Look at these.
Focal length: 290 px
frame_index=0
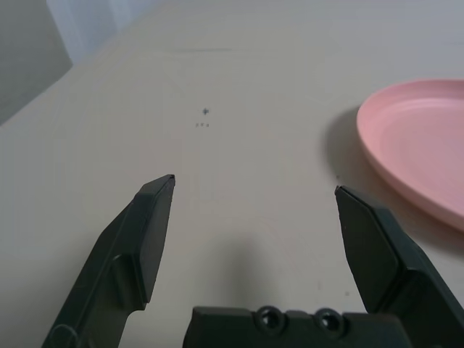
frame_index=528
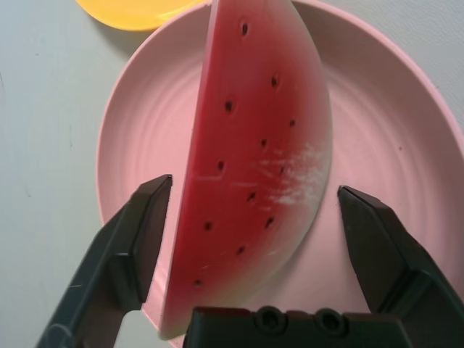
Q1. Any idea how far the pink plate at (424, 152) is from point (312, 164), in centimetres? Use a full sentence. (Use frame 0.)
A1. The actual distance between the pink plate at (424, 152) and point (312, 164) is close to 9.2 cm.

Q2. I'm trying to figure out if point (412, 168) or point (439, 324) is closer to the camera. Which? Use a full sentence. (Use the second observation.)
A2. Between point (439, 324) and point (412, 168), the nearer to the camera turns out to be point (439, 324).

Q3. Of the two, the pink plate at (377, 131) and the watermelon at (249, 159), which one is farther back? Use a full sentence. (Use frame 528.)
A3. Checking the pink plate at (377, 131) against the watermelon at (249, 159), the farther from the camera turns out to be the pink plate.

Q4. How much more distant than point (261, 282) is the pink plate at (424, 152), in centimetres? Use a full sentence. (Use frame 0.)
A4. Depth-wise, the pink plate at (424, 152) exceeds point (261, 282) by 5.5 cm.

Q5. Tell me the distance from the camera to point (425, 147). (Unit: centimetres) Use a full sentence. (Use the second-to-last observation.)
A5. The range from the camera to point (425, 147) is 23.7 cm.

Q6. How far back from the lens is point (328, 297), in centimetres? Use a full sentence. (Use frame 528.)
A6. The image puts point (328, 297) at a depth of 13.2 cm.

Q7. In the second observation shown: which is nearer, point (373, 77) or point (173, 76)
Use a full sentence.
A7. Between point (173, 76) and point (373, 77), the nearer to the camera turns out to be point (373, 77).

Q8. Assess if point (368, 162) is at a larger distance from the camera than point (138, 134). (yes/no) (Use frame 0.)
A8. no

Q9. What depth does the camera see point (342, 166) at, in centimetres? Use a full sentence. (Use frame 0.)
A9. The range from the camera to point (342, 166) is 23.4 cm.

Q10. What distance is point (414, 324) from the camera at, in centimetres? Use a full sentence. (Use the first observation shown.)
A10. The distance between the lens and point (414, 324) is 7.9 cm.

